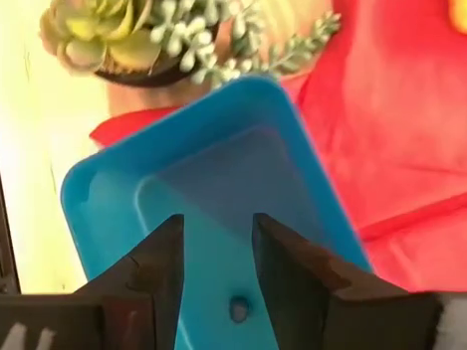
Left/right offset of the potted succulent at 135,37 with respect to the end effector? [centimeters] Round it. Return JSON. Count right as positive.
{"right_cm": -4}
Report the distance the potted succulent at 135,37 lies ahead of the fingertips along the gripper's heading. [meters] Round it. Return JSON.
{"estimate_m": 0.09}
